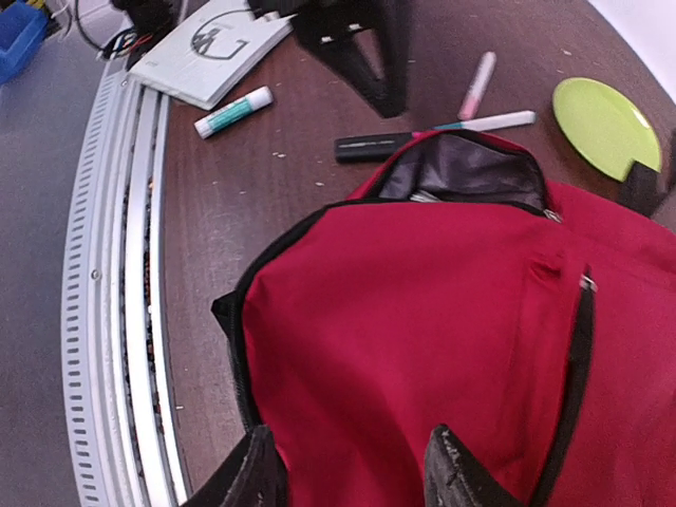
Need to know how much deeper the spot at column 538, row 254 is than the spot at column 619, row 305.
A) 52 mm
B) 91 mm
A) 52 mm

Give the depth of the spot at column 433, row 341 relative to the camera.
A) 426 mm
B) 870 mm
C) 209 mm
C) 209 mm

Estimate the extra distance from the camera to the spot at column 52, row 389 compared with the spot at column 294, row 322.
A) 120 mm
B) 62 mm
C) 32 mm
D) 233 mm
B) 62 mm

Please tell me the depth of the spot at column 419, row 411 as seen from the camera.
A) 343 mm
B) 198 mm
B) 198 mm

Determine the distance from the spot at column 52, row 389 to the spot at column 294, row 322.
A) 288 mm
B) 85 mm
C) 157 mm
A) 288 mm

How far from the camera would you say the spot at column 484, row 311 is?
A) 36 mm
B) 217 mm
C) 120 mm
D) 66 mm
B) 217 mm

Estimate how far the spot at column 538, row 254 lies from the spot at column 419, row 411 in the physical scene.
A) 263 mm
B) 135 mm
B) 135 mm

